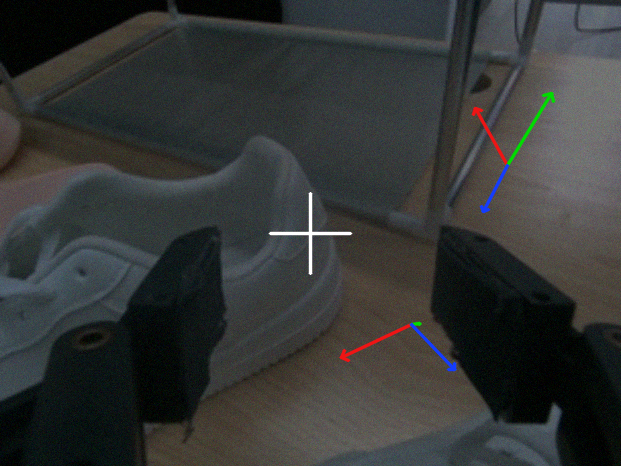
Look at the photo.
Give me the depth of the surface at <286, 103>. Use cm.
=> 41.5 centimetres
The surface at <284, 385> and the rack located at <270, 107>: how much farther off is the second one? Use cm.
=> 19.4 centimetres
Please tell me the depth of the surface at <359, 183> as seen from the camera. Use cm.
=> 32.1 centimetres
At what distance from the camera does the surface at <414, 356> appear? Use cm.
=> 22.5 centimetres
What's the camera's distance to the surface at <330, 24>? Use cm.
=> 182.2 centimetres
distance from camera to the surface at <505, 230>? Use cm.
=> 28.0 centimetres
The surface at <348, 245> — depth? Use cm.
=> 28.3 centimetres
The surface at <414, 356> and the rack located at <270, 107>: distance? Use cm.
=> 28.3 centimetres
